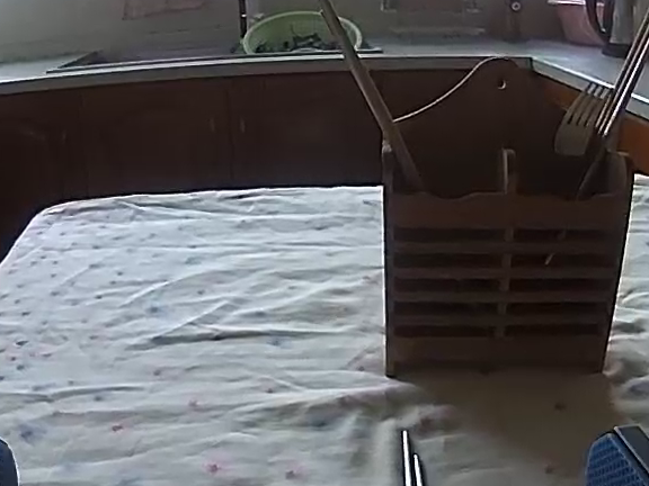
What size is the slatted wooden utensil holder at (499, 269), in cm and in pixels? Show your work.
True size ≈ 19.1 cm
Opposite edges: (504, 59), (510, 365)
Apparent size = √((510 - 504)² + (365 - 59)²) = 306 px
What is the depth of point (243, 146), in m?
1.591
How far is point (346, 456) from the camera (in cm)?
34.8
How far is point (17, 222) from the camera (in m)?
1.642
